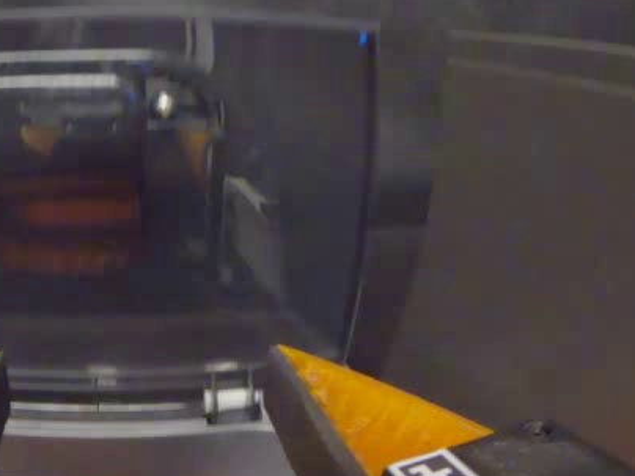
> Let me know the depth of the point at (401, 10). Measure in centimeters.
45.8 centimeters
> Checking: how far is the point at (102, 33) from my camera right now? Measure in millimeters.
175 millimeters
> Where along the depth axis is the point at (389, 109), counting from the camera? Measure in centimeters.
50.6 centimeters
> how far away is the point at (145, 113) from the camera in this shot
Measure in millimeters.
199 millimeters
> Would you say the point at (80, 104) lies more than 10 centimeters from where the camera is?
yep
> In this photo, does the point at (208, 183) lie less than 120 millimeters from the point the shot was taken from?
nope
